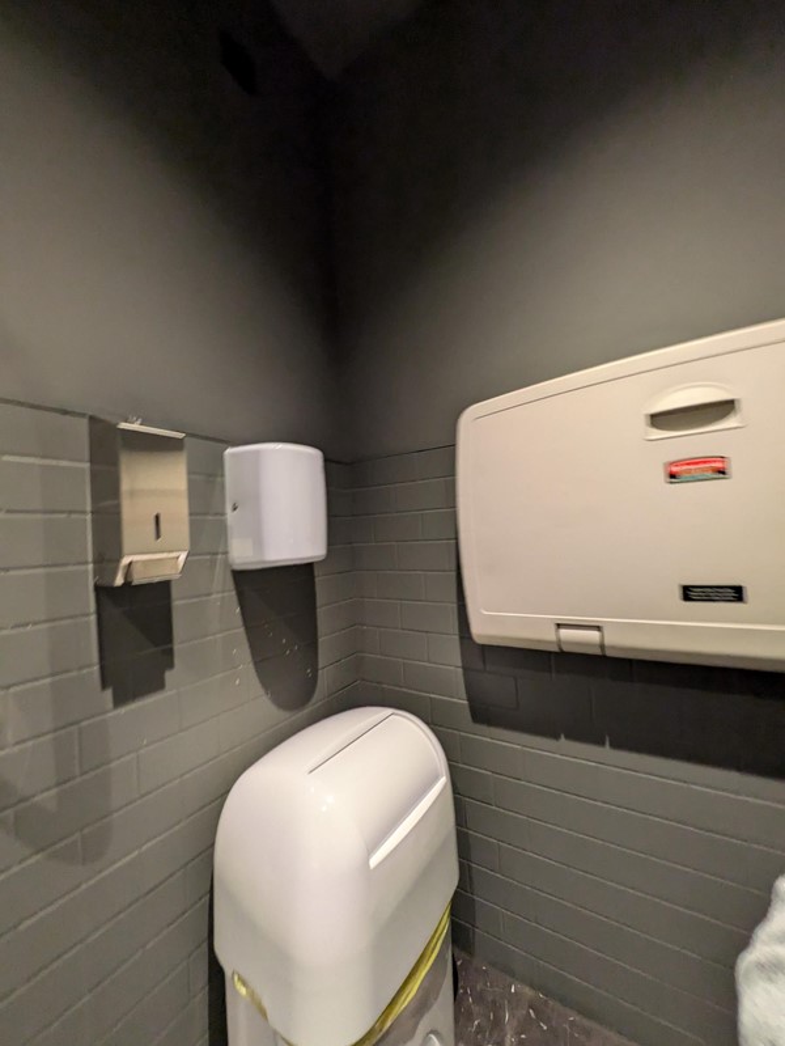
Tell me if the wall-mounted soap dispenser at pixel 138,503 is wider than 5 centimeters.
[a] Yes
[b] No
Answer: [a] Yes
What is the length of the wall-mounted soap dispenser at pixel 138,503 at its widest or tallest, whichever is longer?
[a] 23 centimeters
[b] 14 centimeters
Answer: [a] 23 centimeters
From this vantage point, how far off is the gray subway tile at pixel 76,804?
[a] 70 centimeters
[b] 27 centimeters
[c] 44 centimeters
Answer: [a] 70 centimeters
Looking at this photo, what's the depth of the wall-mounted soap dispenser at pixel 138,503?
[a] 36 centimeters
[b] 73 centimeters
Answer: [b] 73 centimeters
